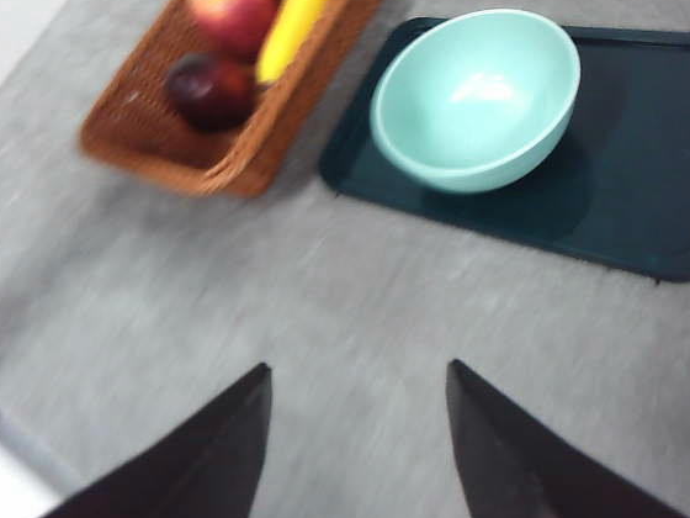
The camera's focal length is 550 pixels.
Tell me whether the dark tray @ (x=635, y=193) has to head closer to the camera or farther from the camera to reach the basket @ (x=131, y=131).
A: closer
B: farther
B

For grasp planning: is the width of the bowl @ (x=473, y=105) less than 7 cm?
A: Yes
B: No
B

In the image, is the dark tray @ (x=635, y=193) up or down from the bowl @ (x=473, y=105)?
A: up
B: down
B

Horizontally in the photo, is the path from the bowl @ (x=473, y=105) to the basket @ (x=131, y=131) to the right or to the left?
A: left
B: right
A

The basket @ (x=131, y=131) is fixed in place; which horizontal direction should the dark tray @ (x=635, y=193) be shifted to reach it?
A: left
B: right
A

